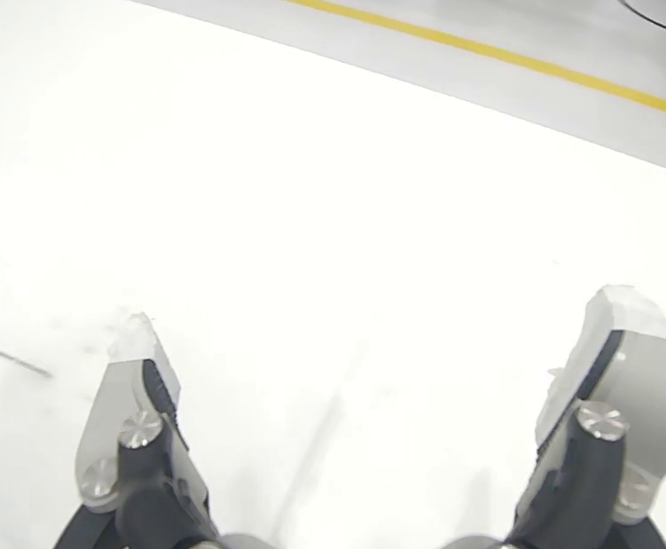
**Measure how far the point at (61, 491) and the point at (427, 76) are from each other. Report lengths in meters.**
1.824

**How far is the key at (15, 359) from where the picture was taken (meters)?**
0.244

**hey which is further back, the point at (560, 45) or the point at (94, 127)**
point at (560, 45)

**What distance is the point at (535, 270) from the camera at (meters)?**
0.288

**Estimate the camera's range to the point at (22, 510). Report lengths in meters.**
0.200

